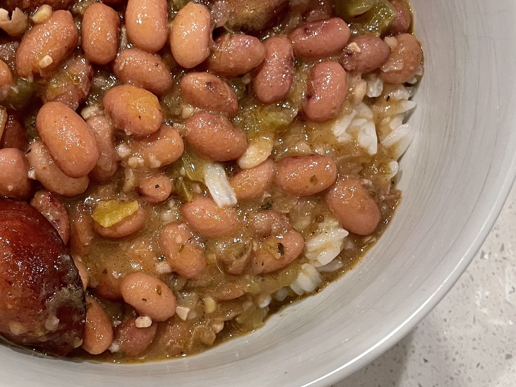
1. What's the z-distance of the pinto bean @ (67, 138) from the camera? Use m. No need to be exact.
0.17
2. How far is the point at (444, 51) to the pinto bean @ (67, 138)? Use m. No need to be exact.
0.08
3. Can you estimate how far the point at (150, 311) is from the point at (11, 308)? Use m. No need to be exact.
0.03
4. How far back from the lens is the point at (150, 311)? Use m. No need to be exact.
0.18
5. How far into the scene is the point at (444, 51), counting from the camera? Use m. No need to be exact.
0.19
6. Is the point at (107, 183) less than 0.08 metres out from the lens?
No.
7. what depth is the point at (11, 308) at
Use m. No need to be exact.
0.17
